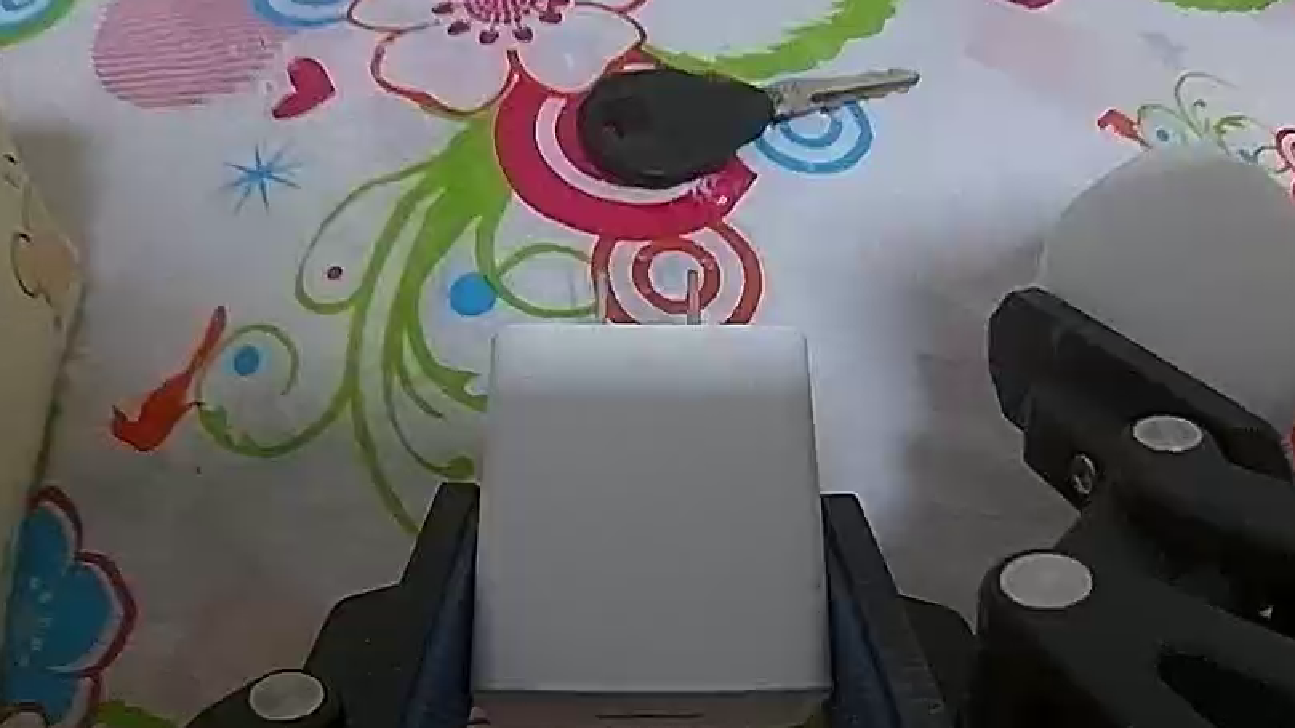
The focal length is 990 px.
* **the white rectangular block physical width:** 1.4 in
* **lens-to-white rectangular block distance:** 4.1 in
